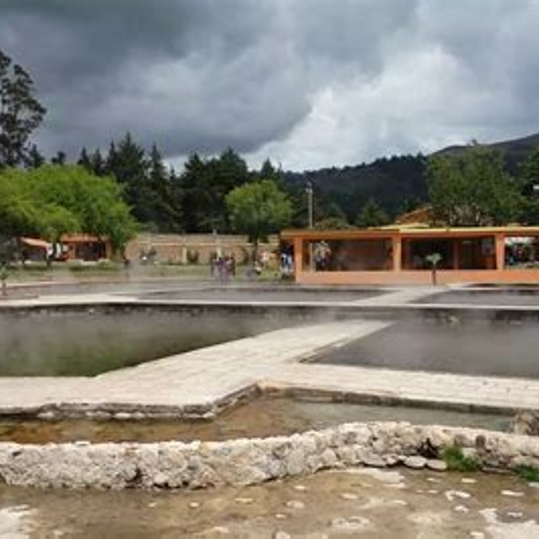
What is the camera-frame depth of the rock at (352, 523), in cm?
494.9
